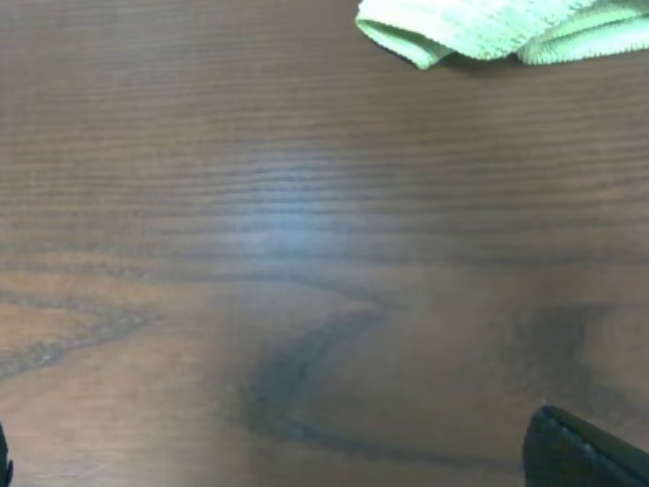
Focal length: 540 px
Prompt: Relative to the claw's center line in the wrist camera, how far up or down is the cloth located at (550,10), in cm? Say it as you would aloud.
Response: seven centimetres up

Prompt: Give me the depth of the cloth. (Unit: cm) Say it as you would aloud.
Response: twenty-one centimetres

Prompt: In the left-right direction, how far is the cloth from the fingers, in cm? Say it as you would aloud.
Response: twelve centimetres right

